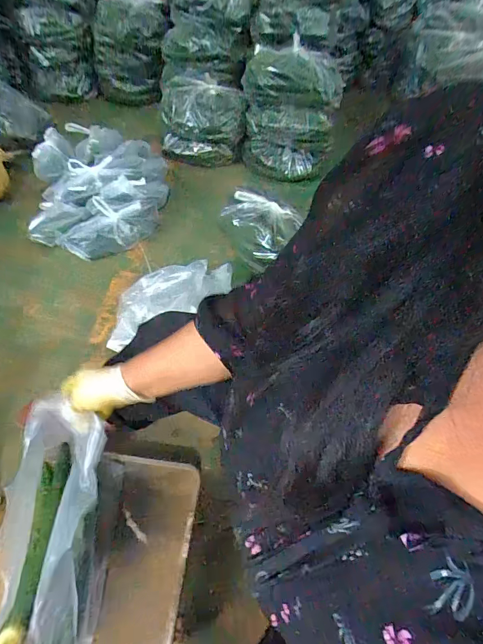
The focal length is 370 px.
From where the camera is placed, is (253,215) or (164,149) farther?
(164,149)

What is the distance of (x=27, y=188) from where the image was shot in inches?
56.10

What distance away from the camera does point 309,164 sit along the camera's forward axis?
164.5cm

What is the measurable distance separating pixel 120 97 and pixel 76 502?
78.69 inches

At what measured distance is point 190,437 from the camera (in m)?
0.889

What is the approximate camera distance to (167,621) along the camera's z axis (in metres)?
0.595

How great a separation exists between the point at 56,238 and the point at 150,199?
36.1 centimetres

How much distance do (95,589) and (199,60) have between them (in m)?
1.903

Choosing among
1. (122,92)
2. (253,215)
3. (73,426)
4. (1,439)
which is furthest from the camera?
(122,92)

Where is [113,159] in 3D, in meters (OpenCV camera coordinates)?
(-0.441, -0.560, 1.266)

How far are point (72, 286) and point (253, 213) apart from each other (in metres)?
0.618

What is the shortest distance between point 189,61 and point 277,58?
1.380 ft

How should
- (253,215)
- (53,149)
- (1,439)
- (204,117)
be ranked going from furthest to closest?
(204,117), (53,149), (253,215), (1,439)

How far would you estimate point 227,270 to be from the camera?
1.120 metres

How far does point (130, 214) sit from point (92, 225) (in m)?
0.137

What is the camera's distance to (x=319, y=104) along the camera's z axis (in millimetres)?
1509

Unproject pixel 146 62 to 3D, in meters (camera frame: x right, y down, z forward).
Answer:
(-0.423, -1.160, 1.647)

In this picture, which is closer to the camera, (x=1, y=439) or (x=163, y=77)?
(x=1, y=439)

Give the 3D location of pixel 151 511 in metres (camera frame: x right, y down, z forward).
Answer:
(-0.169, 0.356, 0.693)

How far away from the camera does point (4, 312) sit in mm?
1097

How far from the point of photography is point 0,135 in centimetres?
149.1

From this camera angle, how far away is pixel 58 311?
1.058 m

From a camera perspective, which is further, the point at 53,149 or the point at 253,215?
the point at 53,149
